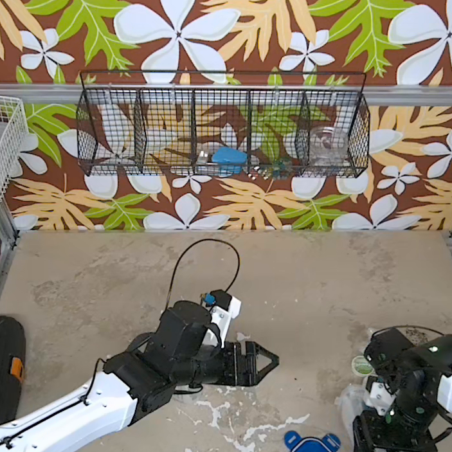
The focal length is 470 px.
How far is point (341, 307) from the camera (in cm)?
108.4
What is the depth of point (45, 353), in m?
1.010
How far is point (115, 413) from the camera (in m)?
0.550
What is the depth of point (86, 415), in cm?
52.6
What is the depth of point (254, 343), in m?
0.703
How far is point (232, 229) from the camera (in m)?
1.276
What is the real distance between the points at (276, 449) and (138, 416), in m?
0.384
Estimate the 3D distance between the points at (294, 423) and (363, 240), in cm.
54.4
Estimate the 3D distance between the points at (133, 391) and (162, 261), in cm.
63.0
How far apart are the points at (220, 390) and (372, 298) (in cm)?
43.0
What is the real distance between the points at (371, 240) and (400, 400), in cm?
64.7
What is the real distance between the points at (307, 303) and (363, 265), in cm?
19.6
